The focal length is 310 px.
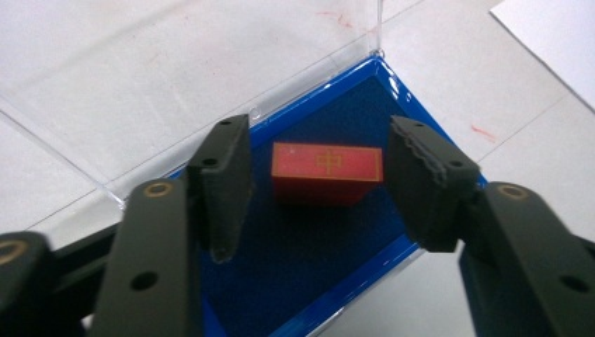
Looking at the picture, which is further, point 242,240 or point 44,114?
point 44,114

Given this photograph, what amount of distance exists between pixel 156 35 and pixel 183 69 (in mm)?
27

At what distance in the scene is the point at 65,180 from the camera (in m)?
0.14

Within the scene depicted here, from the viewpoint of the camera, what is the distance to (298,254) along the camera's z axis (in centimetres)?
12.2

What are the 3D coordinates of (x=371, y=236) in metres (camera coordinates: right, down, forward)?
(0.030, 0.028, 0.125)

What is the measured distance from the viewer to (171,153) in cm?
14.7

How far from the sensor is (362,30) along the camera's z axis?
17.2 cm

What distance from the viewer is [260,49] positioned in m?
0.17

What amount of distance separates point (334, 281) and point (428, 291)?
0.151ft

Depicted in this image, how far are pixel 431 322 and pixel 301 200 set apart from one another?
0.08m

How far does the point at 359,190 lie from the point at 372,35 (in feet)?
0.37

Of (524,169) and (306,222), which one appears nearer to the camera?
(306,222)

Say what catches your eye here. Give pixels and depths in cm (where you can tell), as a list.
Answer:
- red stamp block (326, 172): 8.9 cm
- blue-lined tray (337, 295): 11.7 cm
- clear acrylic lid (141, 77)

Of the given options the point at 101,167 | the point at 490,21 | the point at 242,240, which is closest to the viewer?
the point at 242,240

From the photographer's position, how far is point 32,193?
13.9 centimetres

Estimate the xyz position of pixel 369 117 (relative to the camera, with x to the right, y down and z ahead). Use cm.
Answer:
(3.3, -2.4, 14.0)

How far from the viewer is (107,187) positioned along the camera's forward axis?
141 mm

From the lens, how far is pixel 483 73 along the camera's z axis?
6.53 inches
